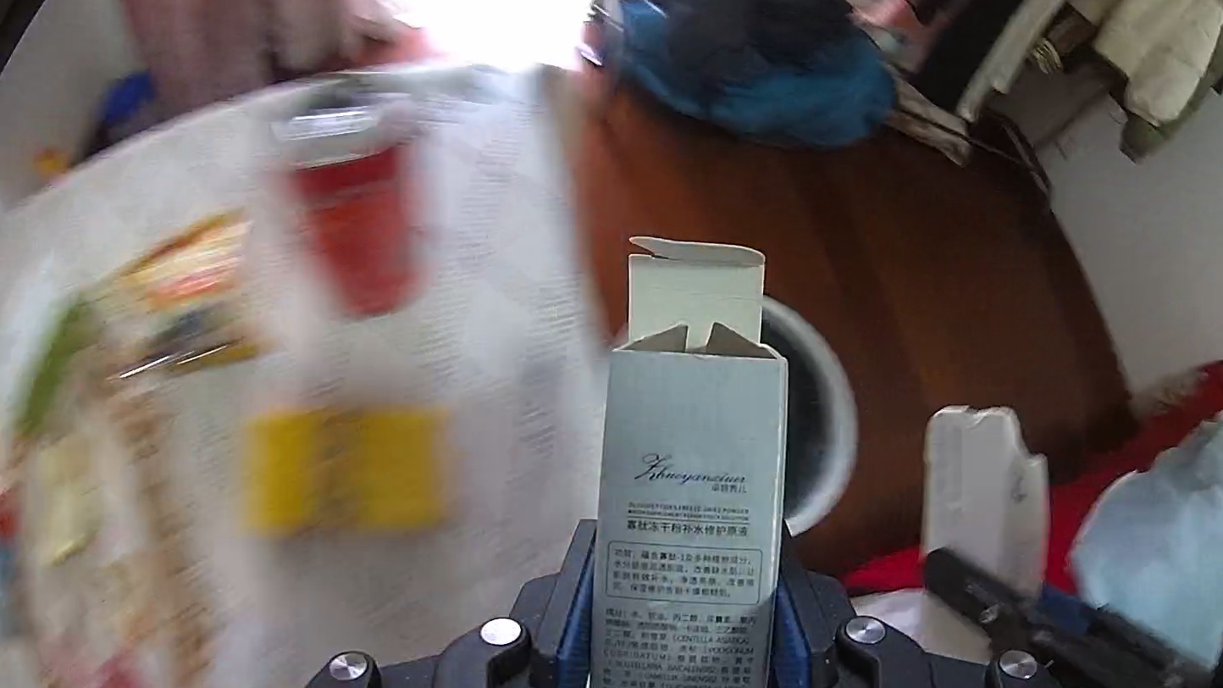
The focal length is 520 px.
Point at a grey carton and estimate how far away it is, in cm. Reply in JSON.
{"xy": [688, 551], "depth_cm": 9.3}
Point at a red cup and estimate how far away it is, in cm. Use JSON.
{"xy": [362, 229], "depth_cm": 18.0}
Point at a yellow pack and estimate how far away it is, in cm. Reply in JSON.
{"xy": [345, 470], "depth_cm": 21.4}
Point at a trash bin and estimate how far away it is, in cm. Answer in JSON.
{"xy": [824, 415], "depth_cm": 51.9}
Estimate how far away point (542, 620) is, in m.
0.083
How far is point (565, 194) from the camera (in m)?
0.321
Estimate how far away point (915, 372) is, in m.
0.949
